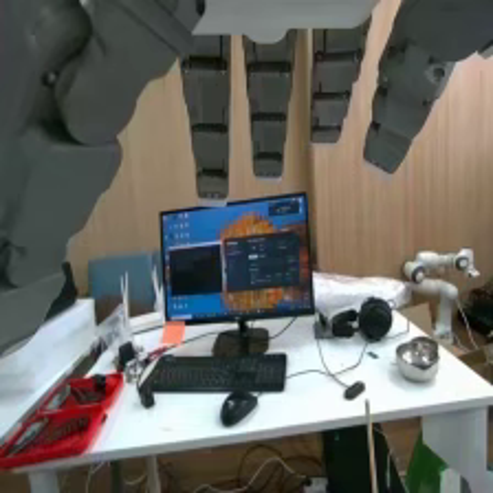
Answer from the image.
Prompt: When carrying the metal bowl at 419,359 past obstacles, does the arm need more clearance than with the monitor at 240,263?
Response: no

Prompt: Claim one says the metal bowl at 419,359 is the smaller object; claim two says the monitor at 240,263 is the smaller object. Which is wrong, claim one or claim two?
Response: claim two

